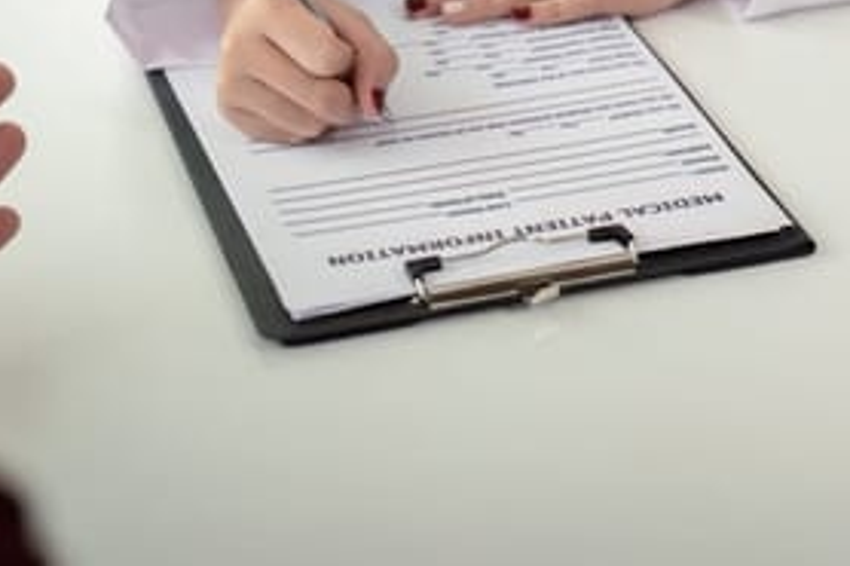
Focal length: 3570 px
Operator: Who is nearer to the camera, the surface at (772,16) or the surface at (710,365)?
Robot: The surface at (710,365).
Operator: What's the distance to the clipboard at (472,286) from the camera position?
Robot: Roughly 1.41 meters.
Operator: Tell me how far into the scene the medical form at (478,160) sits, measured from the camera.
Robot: Roughly 1.51 meters.
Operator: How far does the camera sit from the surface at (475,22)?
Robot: Roughly 1.63 meters.
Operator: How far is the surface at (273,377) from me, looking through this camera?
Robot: Roughly 1.38 meters.
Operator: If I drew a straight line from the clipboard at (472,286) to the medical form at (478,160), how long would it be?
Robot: Roughly 0.10 meters.
